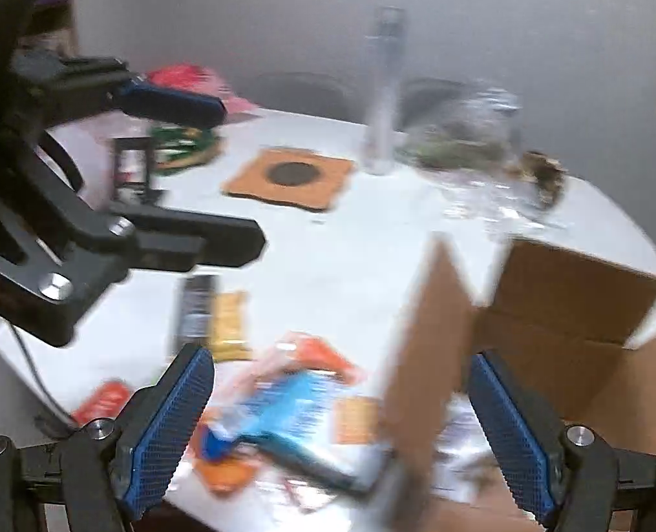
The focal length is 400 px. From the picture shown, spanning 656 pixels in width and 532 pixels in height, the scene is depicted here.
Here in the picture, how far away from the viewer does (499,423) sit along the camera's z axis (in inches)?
3.44

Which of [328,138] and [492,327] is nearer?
[492,327]

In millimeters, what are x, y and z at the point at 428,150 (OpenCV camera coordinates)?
(178, -205, 672)

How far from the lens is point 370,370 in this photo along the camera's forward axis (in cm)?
37.7

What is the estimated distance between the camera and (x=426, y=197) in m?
0.640

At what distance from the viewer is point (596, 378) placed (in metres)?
0.269

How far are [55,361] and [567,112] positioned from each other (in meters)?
1.359

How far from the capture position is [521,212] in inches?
22.58

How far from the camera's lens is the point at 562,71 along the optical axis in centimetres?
94.1

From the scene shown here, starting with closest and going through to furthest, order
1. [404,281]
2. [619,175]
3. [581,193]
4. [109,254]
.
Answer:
[109,254]
[404,281]
[581,193]
[619,175]

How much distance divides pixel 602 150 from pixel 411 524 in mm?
1253

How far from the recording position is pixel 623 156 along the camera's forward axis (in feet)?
3.266

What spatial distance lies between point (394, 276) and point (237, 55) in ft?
3.995

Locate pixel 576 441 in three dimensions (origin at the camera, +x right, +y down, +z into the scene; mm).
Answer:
(52, 38, 67)

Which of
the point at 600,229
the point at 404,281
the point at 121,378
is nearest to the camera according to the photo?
the point at 121,378

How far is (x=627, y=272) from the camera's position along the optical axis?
0.695 feet

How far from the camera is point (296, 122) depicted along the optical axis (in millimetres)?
899

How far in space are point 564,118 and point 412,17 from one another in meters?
0.571

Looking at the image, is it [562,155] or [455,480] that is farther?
[562,155]

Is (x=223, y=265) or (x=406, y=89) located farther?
(x=406, y=89)

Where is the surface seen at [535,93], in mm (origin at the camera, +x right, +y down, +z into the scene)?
(637, -525, 1019)

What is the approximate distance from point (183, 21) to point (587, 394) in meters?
1.673

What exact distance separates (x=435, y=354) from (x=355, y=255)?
30.6cm
